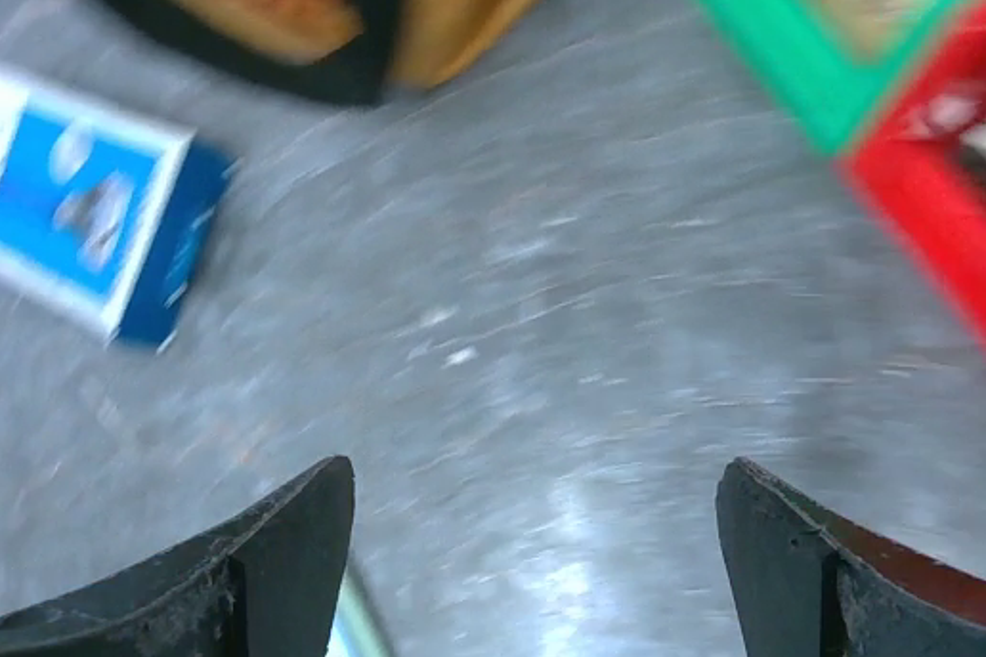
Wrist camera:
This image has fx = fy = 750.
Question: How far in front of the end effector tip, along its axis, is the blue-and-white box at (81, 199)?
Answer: Roughly 27.0 centimetres ahead of the tips.

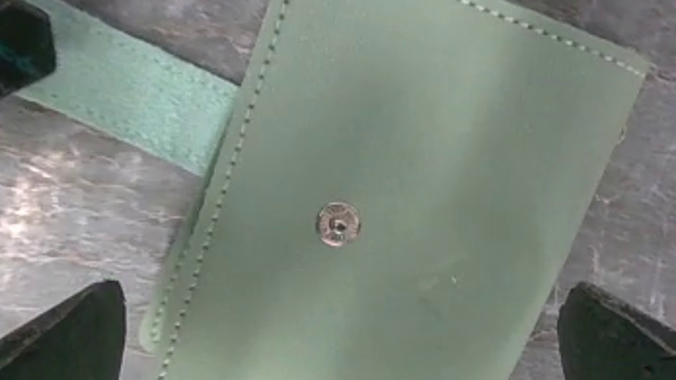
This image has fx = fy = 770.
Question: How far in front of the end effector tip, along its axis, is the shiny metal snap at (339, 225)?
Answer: Roughly 2.2 centimetres ahead of the tips.

